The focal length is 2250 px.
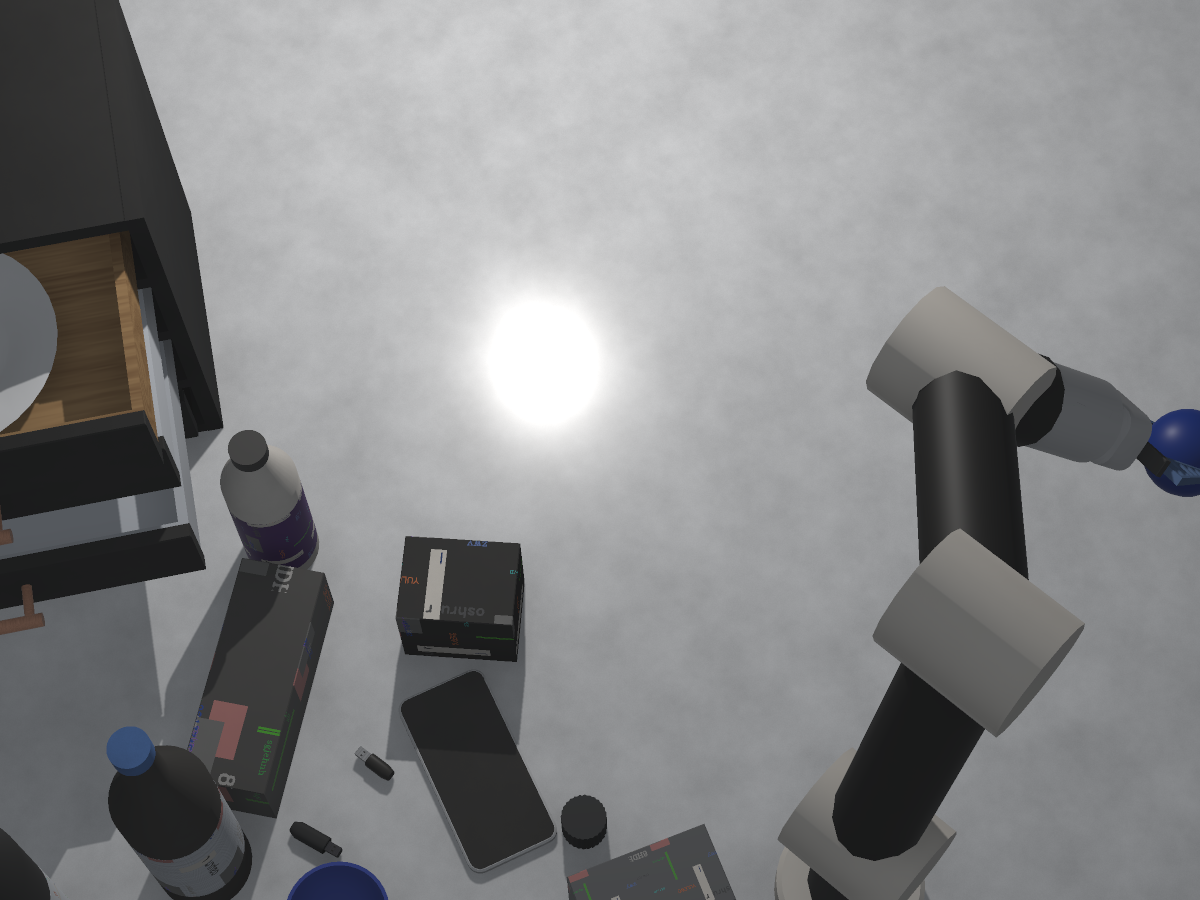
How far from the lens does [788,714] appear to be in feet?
6.037

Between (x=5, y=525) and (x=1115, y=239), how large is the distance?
0.999 m

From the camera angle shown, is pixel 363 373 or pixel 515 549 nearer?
pixel 515 549

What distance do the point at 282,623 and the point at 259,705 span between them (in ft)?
0.231

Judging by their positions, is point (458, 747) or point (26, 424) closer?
point (26, 424)

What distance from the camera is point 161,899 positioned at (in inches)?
70.15

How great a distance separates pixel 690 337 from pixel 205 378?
42.6 centimetres

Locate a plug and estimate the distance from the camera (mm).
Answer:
(314, 839), 1789 mm

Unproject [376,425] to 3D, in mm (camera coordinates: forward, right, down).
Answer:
(1956, -194, -21)

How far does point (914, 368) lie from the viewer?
4.947 ft

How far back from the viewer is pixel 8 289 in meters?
1.694

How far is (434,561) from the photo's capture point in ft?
5.932

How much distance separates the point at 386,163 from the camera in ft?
6.788

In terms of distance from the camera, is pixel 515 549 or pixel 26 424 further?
pixel 515 549

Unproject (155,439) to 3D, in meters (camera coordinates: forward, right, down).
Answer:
(1.621, -0.320, -0.008)

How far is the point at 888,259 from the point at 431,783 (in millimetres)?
626

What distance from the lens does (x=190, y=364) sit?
6.050 ft

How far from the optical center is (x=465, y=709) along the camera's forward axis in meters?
1.837
